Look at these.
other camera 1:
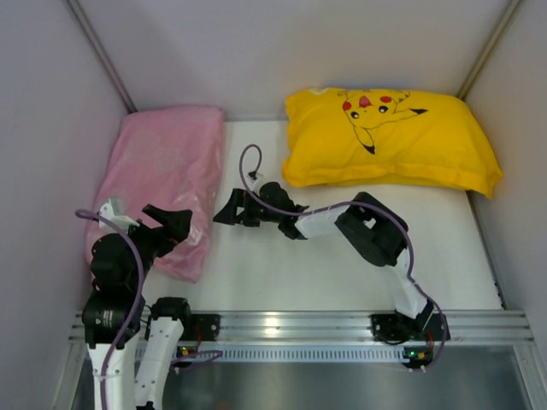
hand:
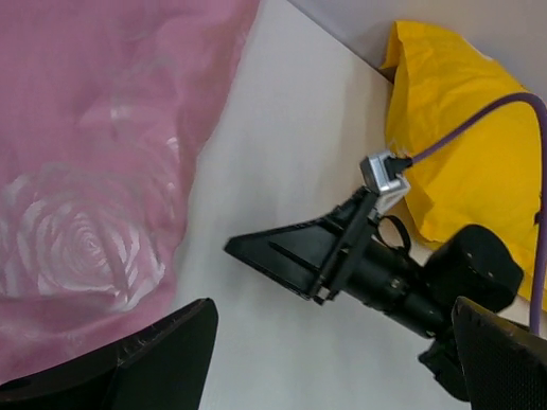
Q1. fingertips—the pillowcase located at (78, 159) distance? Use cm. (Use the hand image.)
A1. ~24.4 centimetres.

